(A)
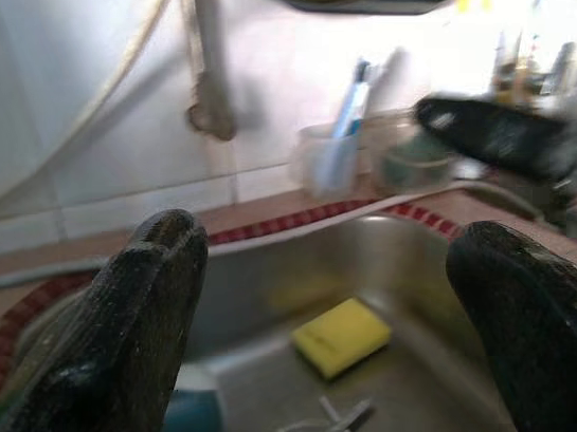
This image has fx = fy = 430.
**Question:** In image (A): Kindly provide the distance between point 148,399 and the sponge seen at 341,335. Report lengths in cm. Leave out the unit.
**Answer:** 43.8

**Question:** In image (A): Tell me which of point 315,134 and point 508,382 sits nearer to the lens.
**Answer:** point 508,382

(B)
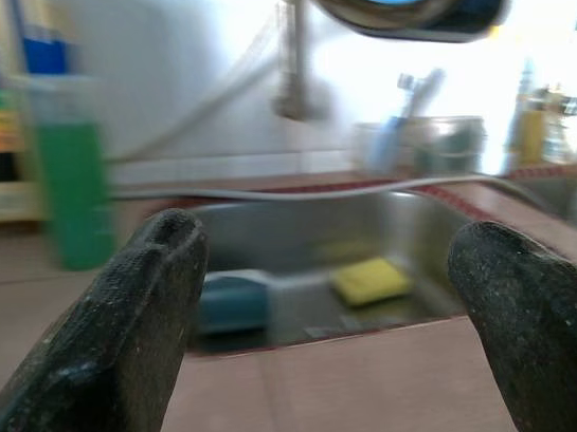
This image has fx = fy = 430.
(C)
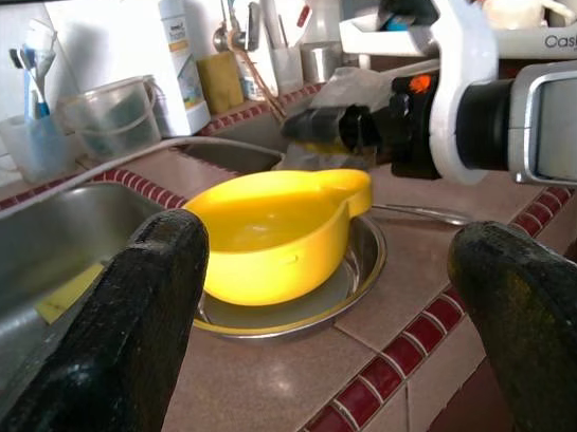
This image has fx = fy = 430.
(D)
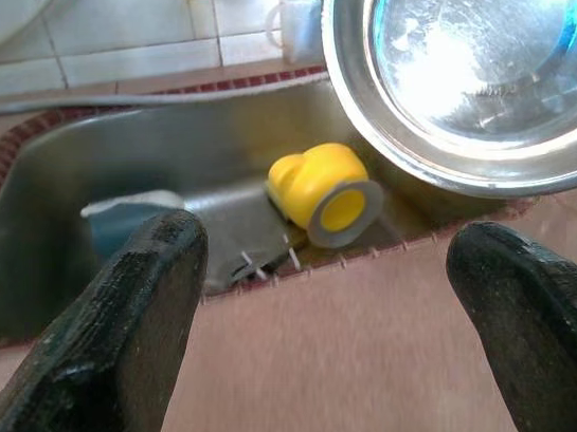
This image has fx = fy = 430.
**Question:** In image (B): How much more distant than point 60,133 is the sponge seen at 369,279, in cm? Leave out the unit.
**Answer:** 28.6

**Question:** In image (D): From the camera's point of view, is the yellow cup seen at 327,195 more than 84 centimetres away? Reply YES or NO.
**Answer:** NO.

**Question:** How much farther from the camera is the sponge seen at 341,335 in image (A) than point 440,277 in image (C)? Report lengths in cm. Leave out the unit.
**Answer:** 21.5

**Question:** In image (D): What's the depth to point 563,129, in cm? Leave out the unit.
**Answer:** 18.8

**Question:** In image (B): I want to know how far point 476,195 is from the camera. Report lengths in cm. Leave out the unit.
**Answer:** 59.6

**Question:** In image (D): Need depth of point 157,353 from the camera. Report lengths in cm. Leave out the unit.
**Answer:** 7.3

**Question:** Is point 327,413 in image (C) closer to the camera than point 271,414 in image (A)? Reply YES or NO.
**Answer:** YES.

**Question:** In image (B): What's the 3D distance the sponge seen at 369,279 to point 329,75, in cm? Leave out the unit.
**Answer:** 31.7

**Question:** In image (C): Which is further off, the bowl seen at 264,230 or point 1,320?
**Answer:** point 1,320

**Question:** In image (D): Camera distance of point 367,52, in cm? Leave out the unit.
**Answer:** 20.1

